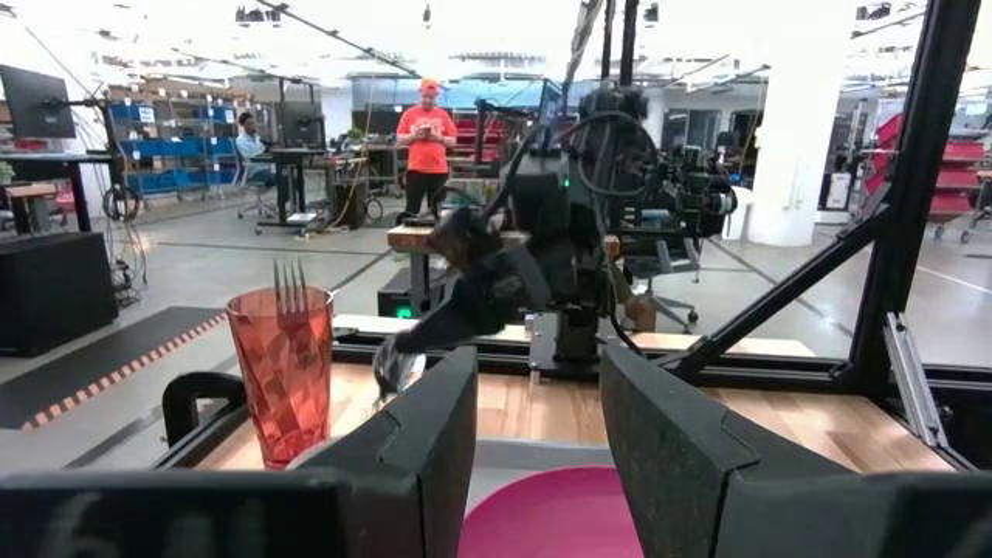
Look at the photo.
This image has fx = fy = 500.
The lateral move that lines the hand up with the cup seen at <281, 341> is 7.9 inches left.
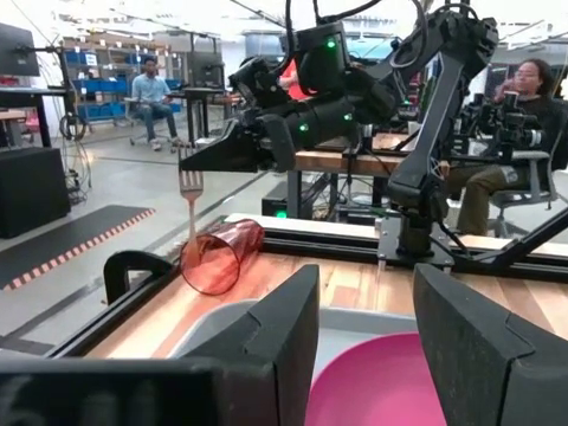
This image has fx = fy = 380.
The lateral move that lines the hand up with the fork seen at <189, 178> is 6.8 inches left.
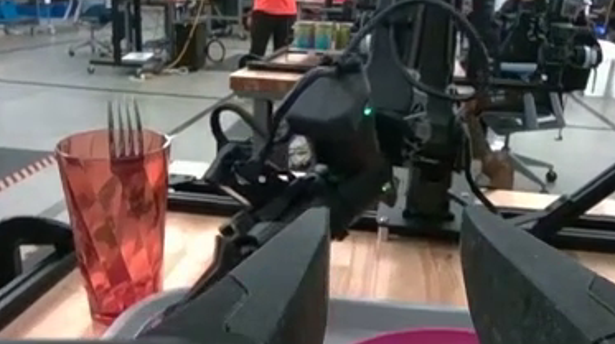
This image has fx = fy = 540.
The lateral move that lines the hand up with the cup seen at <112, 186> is 8.1 inches left.
